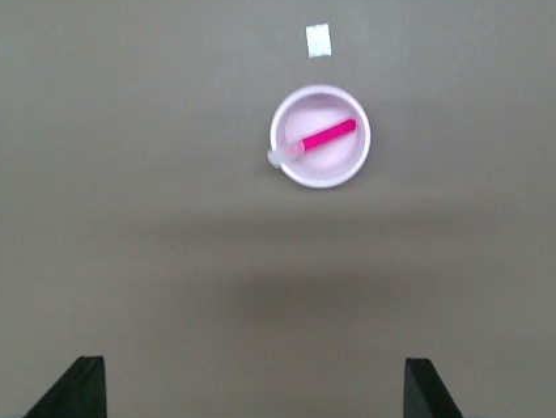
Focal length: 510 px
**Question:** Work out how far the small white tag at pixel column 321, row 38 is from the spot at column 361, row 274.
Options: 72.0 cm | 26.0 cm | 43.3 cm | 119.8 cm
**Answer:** 26.0 cm

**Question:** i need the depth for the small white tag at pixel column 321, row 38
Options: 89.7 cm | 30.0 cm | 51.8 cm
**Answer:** 51.8 cm

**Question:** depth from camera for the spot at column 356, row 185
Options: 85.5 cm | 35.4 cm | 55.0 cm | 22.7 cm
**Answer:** 55.0 cm

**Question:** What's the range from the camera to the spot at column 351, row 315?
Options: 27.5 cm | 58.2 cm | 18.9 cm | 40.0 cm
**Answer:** 58.2 cm

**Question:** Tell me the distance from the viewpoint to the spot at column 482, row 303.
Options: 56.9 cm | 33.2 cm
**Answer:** 56.9 cm

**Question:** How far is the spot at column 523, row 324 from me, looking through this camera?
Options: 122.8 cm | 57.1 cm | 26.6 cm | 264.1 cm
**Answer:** 57.1 cm

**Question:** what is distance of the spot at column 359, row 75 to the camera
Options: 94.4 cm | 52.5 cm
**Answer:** 52.5 cm

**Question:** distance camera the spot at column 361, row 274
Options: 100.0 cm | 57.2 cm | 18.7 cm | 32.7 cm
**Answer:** 57.2 cm

